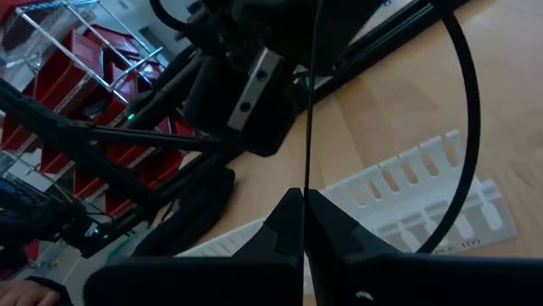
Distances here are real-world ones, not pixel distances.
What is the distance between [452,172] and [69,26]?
210.5 centimetres

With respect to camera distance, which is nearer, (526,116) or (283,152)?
(526,116)

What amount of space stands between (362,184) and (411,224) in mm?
50

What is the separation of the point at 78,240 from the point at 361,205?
2.046 feet

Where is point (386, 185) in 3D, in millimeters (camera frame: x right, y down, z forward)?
(80, 23, 195)

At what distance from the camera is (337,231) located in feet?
0.23

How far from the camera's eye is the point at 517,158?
0.580ft

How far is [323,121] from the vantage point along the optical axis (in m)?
0.37

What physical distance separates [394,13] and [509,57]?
0.690 feet

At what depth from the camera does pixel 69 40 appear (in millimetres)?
1627

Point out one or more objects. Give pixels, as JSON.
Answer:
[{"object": "ziptie", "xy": [310, 101]}]

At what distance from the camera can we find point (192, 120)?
6.38 inches

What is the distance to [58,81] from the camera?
1609 millimetres

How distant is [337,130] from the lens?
33.9 centimetres

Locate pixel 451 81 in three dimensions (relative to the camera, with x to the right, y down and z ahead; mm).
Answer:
(172, -69, 265)

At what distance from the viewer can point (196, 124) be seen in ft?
0.53

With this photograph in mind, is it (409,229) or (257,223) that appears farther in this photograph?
(257,223)

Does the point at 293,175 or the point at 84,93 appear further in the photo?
the point at 84,93
